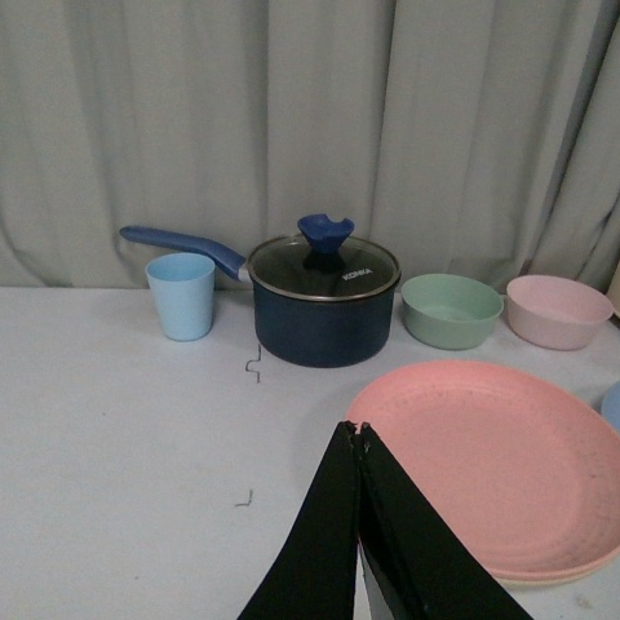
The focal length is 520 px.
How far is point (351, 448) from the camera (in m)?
0.088
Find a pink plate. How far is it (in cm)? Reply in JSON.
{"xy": [527, 474], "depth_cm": 41.7}
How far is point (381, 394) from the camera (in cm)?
48.0
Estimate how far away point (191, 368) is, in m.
0.552
